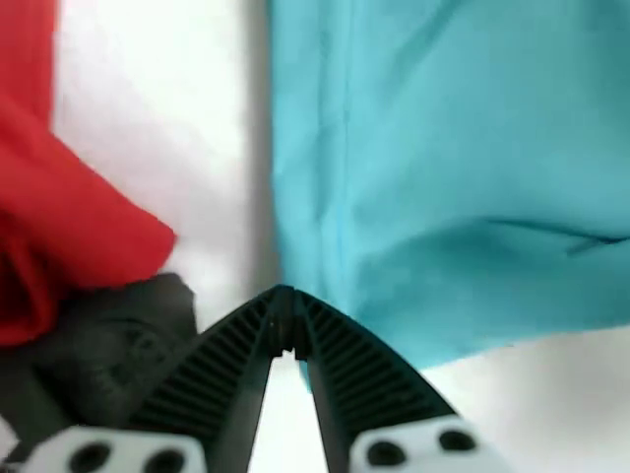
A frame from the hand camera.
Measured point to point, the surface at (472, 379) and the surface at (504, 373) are 1.2 cm apart.
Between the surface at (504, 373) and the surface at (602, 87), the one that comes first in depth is the surface at (602, 87).
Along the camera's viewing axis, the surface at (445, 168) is 13.3 cm out.
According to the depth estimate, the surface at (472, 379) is 16.2 cm from the camera.
